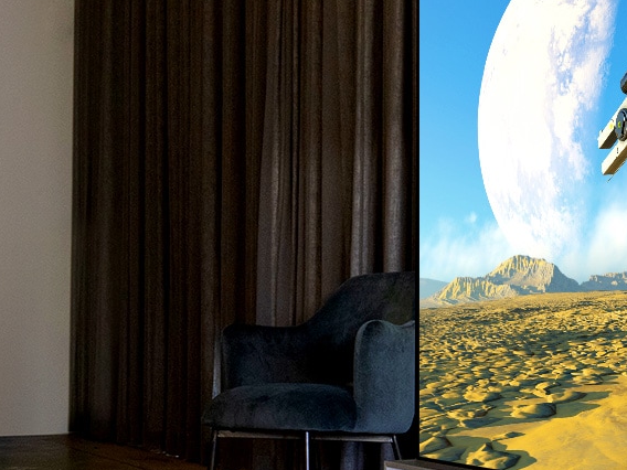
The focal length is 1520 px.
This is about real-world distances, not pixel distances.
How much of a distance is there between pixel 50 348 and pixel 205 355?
1758 mm

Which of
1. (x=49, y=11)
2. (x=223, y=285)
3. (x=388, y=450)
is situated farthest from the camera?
(x=49, y=11)

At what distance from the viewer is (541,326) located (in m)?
2.85

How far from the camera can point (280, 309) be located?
5281mm

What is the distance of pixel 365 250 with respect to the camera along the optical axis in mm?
4715

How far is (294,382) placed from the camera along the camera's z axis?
453 centimetres

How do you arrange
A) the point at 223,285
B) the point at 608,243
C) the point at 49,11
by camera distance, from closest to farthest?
the point at 608,243 → the point at 223,285 → the point at 49,11

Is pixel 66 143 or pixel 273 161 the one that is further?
pixel 66 143

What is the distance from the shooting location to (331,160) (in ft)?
16.2

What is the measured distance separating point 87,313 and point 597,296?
15.6 ft

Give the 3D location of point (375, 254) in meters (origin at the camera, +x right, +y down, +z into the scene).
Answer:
(0.19, 0.06, 4.68)

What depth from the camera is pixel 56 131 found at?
24.7ft

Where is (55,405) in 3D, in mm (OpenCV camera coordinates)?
(-1278, 845, 7466)

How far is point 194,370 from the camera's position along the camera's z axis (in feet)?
19.8

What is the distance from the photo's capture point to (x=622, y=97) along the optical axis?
265cm

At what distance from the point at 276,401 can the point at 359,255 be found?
73cm

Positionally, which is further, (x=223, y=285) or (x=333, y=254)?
(x=223, y=285)

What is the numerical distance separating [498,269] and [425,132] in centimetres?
41

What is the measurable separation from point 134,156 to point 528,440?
13.9 ft

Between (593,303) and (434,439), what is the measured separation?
20.4 inches

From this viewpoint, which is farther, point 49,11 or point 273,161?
point 49,11

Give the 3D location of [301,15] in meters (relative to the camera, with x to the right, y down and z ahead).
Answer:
(-0.04, -0.75, 5.26)

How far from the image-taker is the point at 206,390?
5963 mm
